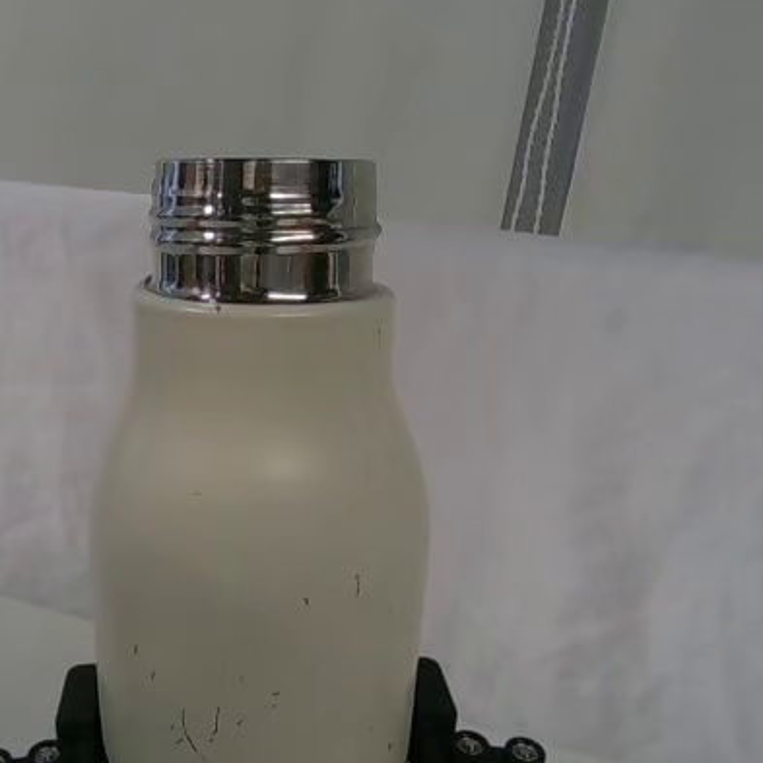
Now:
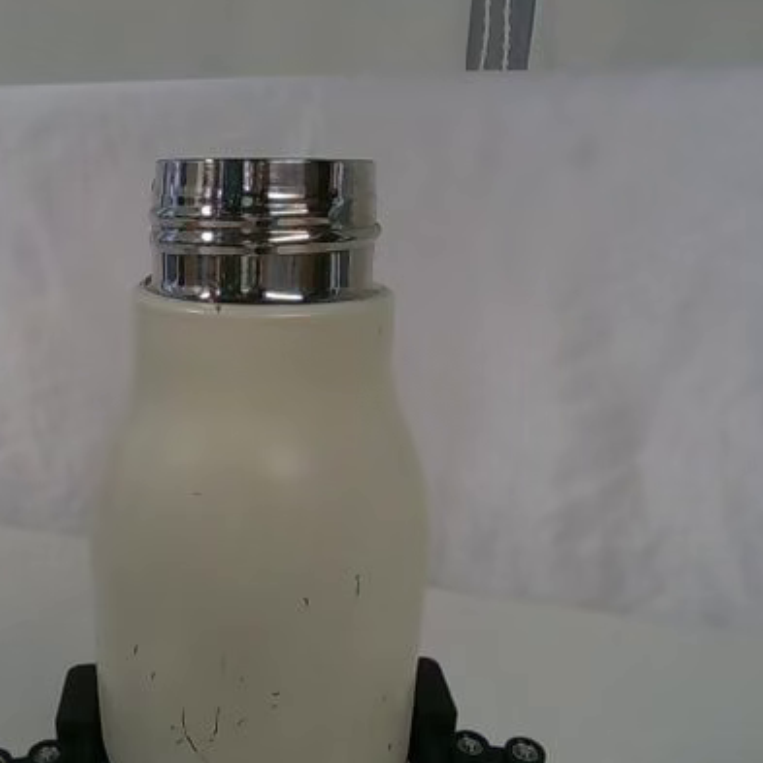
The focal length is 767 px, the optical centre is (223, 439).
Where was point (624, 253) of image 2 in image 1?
[644, 415]
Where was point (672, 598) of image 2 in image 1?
[667, 749]
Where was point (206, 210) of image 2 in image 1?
moved
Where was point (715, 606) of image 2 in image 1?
[709, 762]
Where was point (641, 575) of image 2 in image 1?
[638, 722]
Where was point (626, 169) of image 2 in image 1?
[652, 339]
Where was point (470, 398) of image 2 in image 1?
[486, 532]
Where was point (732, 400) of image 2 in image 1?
[738, 565]
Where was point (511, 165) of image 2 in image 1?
[545, 322]
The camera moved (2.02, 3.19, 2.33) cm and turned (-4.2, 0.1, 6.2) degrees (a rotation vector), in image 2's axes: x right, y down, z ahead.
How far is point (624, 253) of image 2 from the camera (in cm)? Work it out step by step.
In image 1: (644, 415)
Lens distortion: small
With the camera's turn undone = (644, 415) rotated by (4.2, -0.1, -6.2) degrees = (637, 313)
Disparity in y = 313 - 253 = 60 px
Pixels from centre = 313 - 439 = -126 px
Depth = (focal length * move down - pixels from centre * move ahead) / disparity = (767 * 3.19 - (-126) * 2.33) / 60 = (2446.73 - (-293.58)) / 60 = 2740.31 / 60 = 45.7 cm
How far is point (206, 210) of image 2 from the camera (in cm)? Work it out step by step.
In image 1: it moved, so can't triangulate
Depth by eye ≈ 12.1 cm
